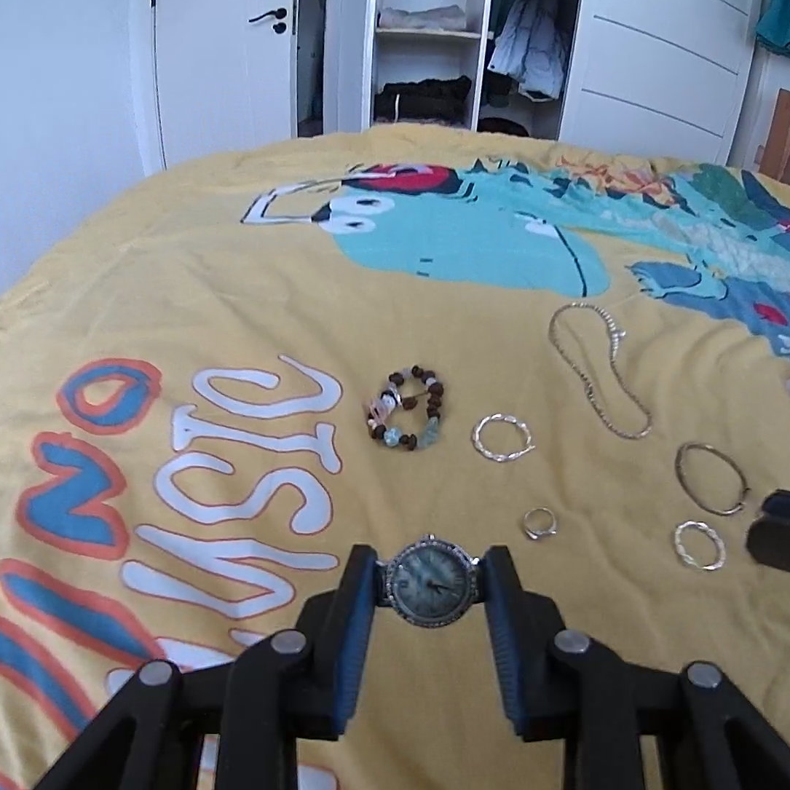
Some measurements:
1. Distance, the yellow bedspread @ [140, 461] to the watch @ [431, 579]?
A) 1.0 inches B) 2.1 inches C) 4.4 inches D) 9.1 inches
D)
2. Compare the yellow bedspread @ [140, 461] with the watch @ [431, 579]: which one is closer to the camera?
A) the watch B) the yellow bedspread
A)
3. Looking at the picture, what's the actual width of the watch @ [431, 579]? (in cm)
2.3 centimeters
